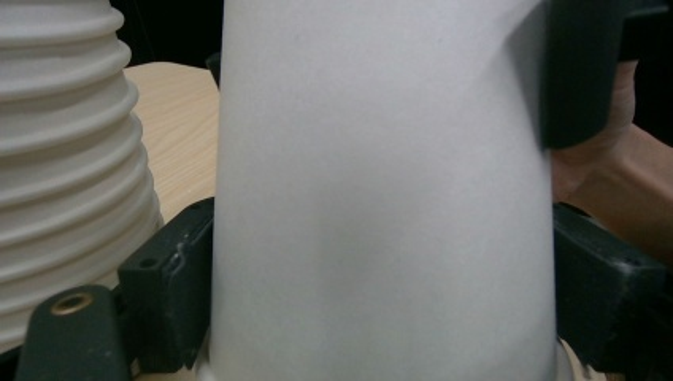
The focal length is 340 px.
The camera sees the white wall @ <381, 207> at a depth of 2 inches.
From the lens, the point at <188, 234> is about 3 inches away.
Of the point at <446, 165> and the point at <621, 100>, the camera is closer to the point at <446, 165>.
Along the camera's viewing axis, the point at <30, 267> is 4 inches out.
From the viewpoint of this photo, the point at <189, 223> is 3 inches away.
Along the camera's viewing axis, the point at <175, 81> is 20 inches out.
